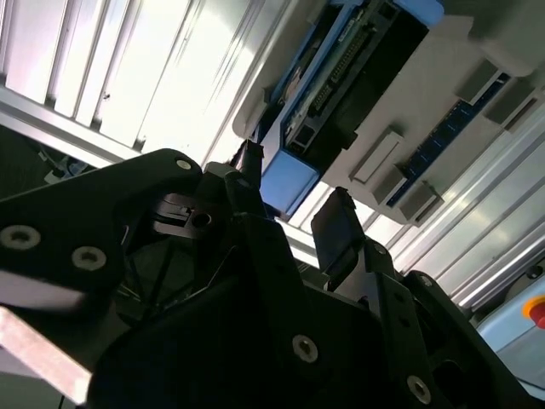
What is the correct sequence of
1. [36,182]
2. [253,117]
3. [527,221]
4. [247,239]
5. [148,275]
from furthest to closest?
[148,275] > [36,182] > [527,221] > [253,117] > [247,239]

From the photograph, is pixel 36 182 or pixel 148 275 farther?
pixel 148 275

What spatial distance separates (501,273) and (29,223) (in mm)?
468

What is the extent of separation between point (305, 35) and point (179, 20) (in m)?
0.098

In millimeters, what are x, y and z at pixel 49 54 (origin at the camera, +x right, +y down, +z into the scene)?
(-180, -120, 271)

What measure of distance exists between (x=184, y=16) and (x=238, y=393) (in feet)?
0.891

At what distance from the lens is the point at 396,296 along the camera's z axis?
96 millimetres

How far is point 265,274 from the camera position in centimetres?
7.9

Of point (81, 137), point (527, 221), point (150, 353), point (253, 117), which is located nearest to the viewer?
point (150, 353)

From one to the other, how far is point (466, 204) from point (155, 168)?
343 mm

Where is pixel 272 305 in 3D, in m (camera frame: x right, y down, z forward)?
(0.000, 0.022, 0.072)

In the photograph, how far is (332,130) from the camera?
14.4 cm

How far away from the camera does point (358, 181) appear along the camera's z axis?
314mm

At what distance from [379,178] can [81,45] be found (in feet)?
0.915

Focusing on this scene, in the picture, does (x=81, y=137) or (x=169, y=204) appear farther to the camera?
(x=81, y=137)

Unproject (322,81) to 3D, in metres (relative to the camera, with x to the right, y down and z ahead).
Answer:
(0.021, -0.050, 0.140)

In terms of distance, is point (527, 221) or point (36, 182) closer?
point (527, 221)

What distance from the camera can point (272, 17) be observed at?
0.258m

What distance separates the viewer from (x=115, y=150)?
12.37 inches

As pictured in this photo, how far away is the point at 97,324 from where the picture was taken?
0.215 ft

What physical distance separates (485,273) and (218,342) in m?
0.426

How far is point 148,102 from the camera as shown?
29.3 cm

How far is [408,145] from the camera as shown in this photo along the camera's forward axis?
304 millimetres
